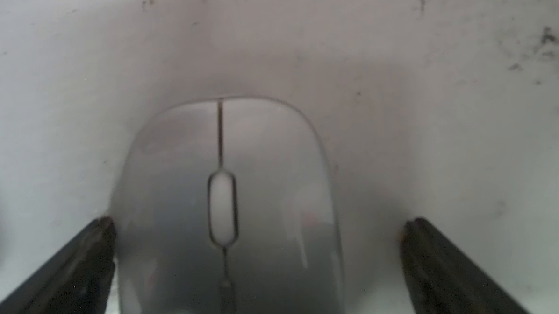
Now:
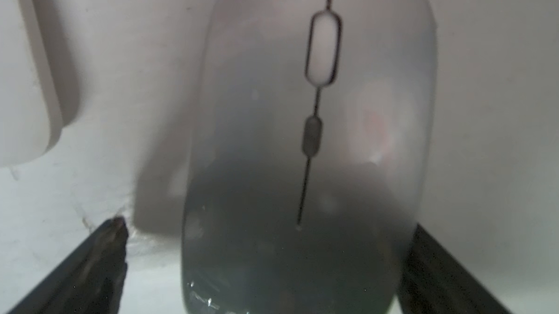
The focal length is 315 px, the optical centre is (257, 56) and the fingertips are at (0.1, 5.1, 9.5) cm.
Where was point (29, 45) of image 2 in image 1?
out of view
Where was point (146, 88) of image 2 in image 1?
[64, 239]
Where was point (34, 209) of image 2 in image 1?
out of view
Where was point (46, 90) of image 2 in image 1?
out of view
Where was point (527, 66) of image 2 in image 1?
[420, 199]
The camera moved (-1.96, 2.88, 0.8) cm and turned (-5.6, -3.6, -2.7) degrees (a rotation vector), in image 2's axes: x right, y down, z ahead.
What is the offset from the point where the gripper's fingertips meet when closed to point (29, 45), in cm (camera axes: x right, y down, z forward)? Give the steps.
Same point in image 1: out of view, so can't triangulate
Estimated depth ≈ 8.8 cm
Right of the camera = (x - centre x) * depth / focal length = (29 - 257) * 8.8 / 315 = -6.4 cm
Down from the camera = (y - centre y) * depth / focal length = (45 - 56) * 8.8 / 315 = -0.3 cm
From the fingertips = (right, down, depth) - fingertips = (-6.4, -0.3, 8.8) - (0.1, 5.1, 9.5) = (-6.5, -5.4, -0.7) cm
Between the fingers? no
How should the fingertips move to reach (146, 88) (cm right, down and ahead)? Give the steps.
Same point in image 1: (64, 239)
Lens distortion: small, but non-square pixels can throw off triangulation
Estimated depth ≈ 9.0 cm
Right of the camera = (x - centre x) * depth / focal length = (146 - 257) * 9.0 / 315 = -3.2 cm
Down from the camera = (y - centre y) * depth / focal length = (88 - 56) * 9.0 / 315 = 0.9 cm
From the fingertips = (right, down, depth) - fingertips = (-3.2, 0.9, 9.0) - (0.1, 5.1, 9.5) = (-3.3, -4.2, -0.5) cm
Between the fingers? no
